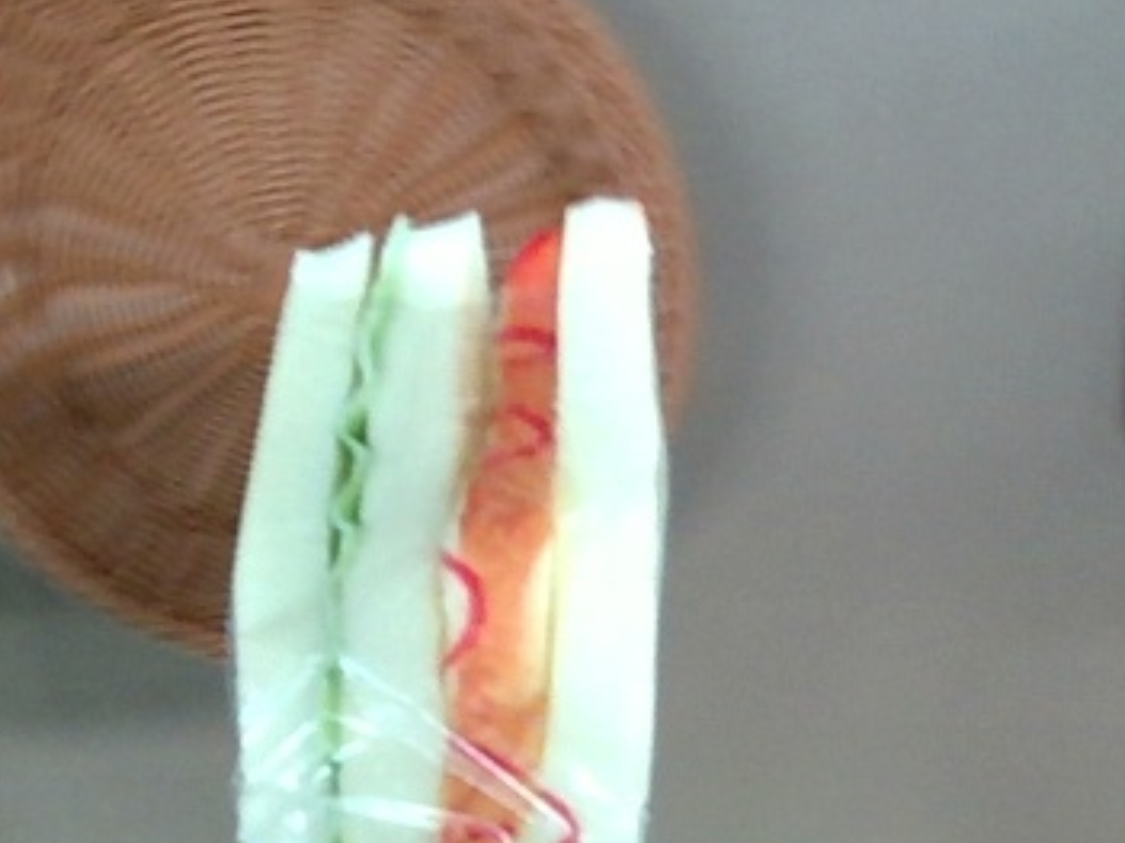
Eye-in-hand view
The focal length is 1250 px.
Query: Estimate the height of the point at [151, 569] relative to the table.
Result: 41 millimeters.
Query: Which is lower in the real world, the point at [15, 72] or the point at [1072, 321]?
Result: The point at [1072, 321].
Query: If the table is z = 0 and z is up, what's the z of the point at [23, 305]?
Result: 17 millimeters.
